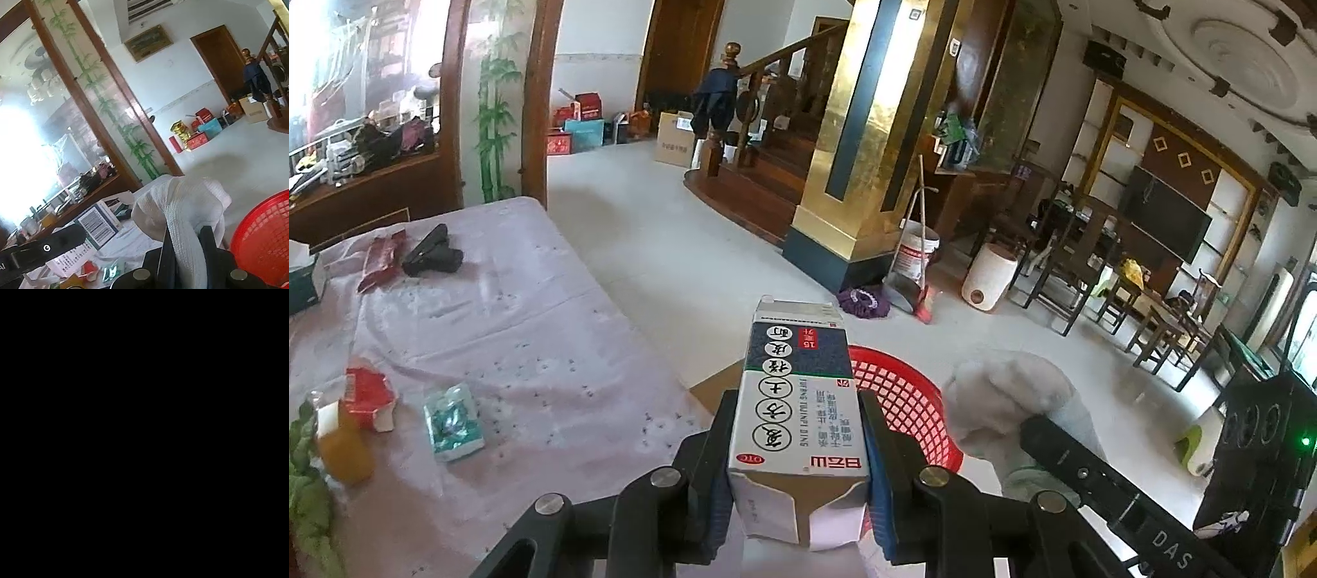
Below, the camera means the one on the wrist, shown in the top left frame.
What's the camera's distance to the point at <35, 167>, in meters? 1.922 m
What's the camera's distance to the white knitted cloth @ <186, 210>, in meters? 0.107 m
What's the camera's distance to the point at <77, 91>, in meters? 1.196 m
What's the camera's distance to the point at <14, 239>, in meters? 1.265 m
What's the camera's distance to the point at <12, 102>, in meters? 1.927 m
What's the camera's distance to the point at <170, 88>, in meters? 4.683 m
